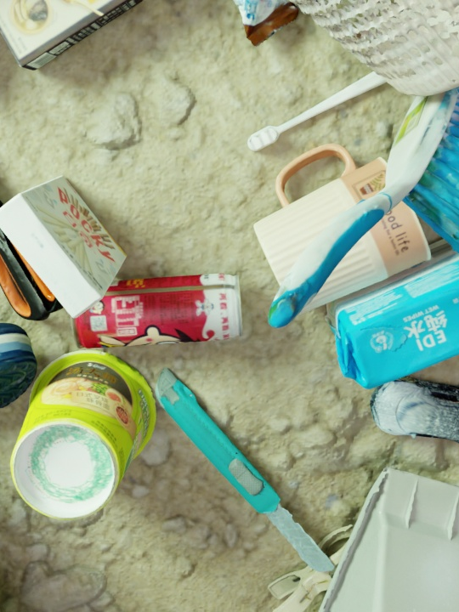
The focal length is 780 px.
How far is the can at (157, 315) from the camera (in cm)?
62.3
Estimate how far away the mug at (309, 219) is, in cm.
58.8
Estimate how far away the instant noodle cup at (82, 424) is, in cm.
61.7
